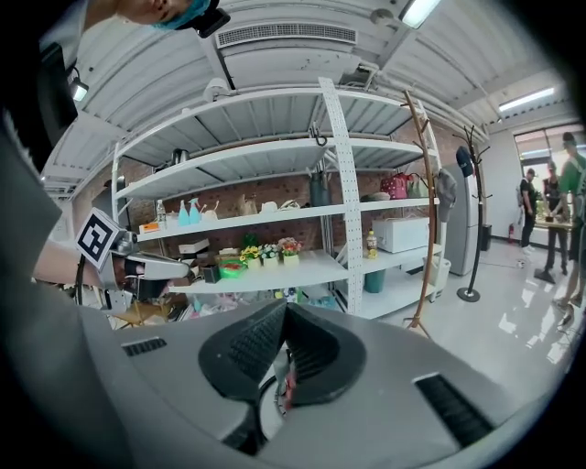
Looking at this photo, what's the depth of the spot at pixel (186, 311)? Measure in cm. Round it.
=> 104 cm.
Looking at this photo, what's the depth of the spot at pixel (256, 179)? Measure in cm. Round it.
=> 131 cm.
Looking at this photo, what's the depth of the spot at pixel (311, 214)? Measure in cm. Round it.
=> 79 cm.
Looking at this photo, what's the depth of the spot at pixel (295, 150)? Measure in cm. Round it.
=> 83 cm.
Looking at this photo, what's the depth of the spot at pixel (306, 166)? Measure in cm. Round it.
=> 117 cm.
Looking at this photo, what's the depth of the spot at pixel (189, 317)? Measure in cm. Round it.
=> 104 cm.
